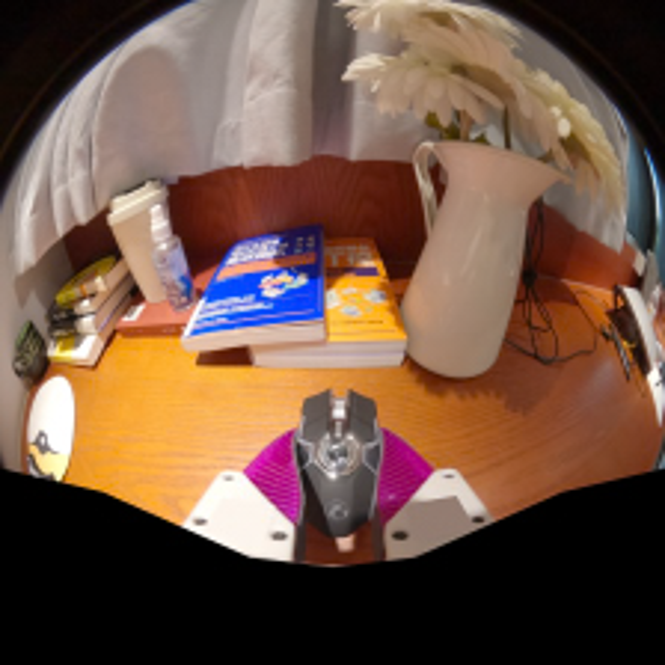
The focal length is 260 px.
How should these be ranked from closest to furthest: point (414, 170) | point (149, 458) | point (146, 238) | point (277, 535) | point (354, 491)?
point (277, 535) → point (354, 491) → point (149, 458) → point (146, 238) → point (414, 170)

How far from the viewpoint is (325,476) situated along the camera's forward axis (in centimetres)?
10.7

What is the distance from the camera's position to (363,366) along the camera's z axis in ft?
0.847

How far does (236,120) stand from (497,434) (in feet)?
1.544

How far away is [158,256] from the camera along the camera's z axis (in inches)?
9.23

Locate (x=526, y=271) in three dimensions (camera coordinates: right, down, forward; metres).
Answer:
(0.227, -0.070, 0.234)

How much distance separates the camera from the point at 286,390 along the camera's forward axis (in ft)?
0.790

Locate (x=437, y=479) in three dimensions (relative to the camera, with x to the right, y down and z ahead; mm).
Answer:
(43, 61, 88)

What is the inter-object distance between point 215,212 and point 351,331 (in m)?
0.286

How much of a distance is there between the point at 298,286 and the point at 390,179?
0.715ft

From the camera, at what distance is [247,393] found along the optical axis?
238 mm

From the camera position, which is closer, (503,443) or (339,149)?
(503,443)

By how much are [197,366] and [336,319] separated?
16.2cm

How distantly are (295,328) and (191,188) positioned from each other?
0.292 metres

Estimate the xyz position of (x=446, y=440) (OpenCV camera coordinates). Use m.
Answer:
(0.100, 0.096, 0.199)

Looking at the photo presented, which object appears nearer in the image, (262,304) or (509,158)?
(509,158)

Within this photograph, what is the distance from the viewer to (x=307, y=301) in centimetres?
23.9

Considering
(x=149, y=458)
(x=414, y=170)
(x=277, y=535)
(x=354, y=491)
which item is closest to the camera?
(x=277, y=535)

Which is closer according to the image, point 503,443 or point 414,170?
point 503,443

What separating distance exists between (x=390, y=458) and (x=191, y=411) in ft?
0.653

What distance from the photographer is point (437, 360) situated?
235 millimetres

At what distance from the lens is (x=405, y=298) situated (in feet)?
0.854

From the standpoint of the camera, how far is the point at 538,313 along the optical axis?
327 millimetres
